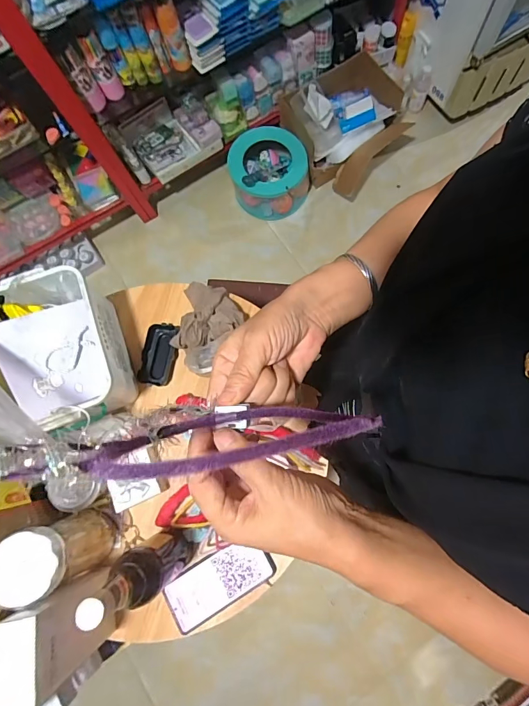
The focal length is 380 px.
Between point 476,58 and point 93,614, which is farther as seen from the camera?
point 476,58

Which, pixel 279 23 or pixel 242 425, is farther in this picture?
pixel 279 23

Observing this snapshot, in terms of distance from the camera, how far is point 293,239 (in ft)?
4.795

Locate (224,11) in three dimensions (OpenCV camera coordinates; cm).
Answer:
(-10.1, -92.9, 101.5)

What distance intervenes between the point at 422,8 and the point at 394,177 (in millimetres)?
597

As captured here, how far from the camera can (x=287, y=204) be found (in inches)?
56.68

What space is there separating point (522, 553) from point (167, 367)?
593 millimetres

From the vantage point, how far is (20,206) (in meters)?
1.379

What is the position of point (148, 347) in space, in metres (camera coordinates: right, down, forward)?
(-0.198, -0.012, 0.697)

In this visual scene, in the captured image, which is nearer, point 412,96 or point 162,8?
point 162,8

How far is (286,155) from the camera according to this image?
1492 mm

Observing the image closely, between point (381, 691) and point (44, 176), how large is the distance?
6.398 ft

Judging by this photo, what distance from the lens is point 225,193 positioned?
1.588 metres

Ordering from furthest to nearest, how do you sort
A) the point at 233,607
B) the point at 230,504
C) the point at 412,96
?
the point at 412,96 → the point at 233,607 → the point at 230,504

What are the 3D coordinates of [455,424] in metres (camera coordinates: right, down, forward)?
(0.121, 0.044, 0.224)

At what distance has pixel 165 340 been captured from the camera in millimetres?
700

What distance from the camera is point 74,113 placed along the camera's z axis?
3.470ft

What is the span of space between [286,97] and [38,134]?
32.02 inches

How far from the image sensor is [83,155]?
4.380 ft

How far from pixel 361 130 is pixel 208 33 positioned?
0.600m

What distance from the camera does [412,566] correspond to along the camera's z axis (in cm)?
26.4

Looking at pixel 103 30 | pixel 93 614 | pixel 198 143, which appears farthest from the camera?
pixel 198 143

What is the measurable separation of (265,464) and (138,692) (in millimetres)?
1430
